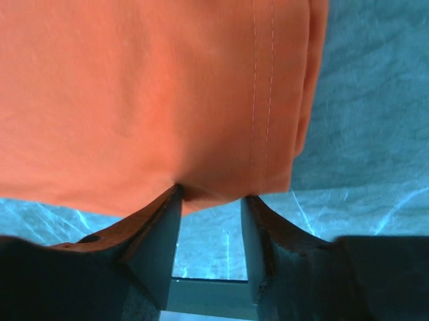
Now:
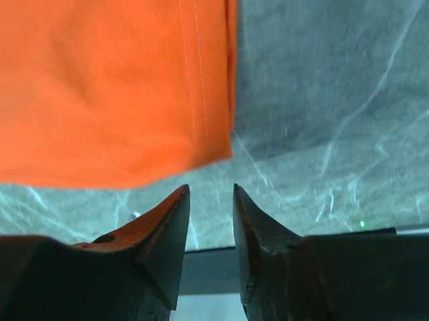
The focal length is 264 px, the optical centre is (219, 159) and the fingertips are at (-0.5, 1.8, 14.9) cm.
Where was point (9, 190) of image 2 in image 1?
[57, 210]
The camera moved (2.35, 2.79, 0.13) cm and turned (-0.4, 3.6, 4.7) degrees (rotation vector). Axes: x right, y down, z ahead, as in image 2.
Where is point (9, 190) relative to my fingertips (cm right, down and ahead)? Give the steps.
Same point in image 1: (57, 210)
Lens distortion: small
Corrected for the turn = (57, 210) rotated by (0.4, -3.6, -4.7) degrees = (38, 224)
Parallax in y = 224 - 190 = 34 px
Pixels from centre = 224 - 159 = 65 px
Depth = (focal length * move down - pixels from centre * move ahead) / parallax = (264 * 2.79 - 65 * 0.13) / 34 = (736.56 - 8.45) / 34 = 728.11 / 34 = 21.4 cm
Right of the camera: about -17.3 cm
Down from the camera: about 2.6 cm
Offset = (right, down, depth) - fingertips = (-17.3, 2.6, 21.4) - (-0.5, 1.8, 14.9) = (-16.8, 0.8, 6.5) cm
Would the fingertips close on that exact spot? no
